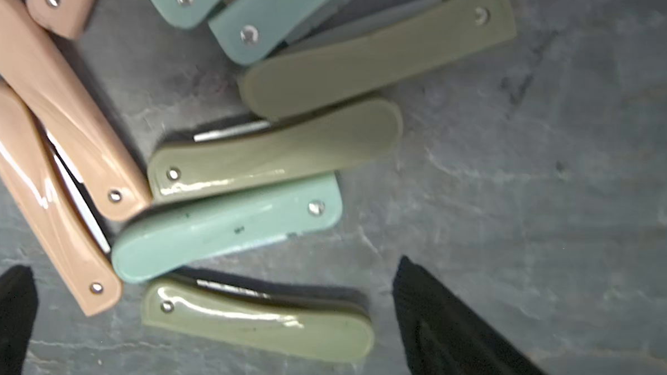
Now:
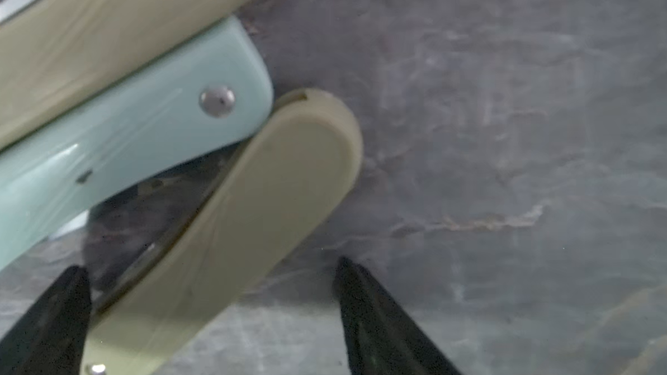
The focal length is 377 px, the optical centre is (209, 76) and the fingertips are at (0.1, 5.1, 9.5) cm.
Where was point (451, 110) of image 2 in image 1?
[420, 232]
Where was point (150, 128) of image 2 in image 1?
[280, 213]
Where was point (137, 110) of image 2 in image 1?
[276, 203]
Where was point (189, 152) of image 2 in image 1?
[295, 229]
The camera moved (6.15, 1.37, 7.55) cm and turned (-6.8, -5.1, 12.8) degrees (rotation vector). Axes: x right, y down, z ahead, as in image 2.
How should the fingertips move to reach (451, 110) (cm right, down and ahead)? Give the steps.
In image 1: (420, 232)
Lens distortion: small, but non-square pixels can throw off triangulation
Estimated depth ≈ 8.2 cm
Right of the camera = (x - centre x) × depth / focal length = (451 - 209) × 8.2 / 377 = 5.3 cm
Down from the camera = (y - centre y) × depth / focal length = (110 - 76) × 8.2 / 377 = 0.7 cm
Offset = (right, down, depth) - fingertips = (5.3, 0.7, 8.2) - (0.1, 5.1, 9.5) = (5.2, -4.4, -1.3) cm
Between the fingers? no
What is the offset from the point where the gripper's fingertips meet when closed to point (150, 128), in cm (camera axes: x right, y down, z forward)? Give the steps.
In image 1: (280, 213)
Lens distortion: small
Corrected for the turn = (280, 213) rotated by (6.8, 5.1, -12.8) degrees = (336, 145)
Parallax in x = 336 - 150 = 186 px
Pixels from centre = 336 - 209 = 127 px
Depth = (focal length × move right - pixels from centre × move ahead) / parallax = (377 × 6.15 - 127 × 7.55) / 186 = (2318.55 - 958.85) / 186 = 1359.7 / 186 = 7.3 cm
Right of the camera = (x - centre x) × depth / focal length = (150 - 209) × 7.3 / 377 = -1.1 cm
Down from the camera = (y - centre y) × depth / focal length = (128 - 76) × 7.3 / 377 = 1.0 cm
Offset = (right, down, depth) - fingertips = (-1.1, 1.0, 7.3) - (0.1, 5.1, 9.5) = (-1.2, -4.1, -2.2) cm
Between the fingers? no
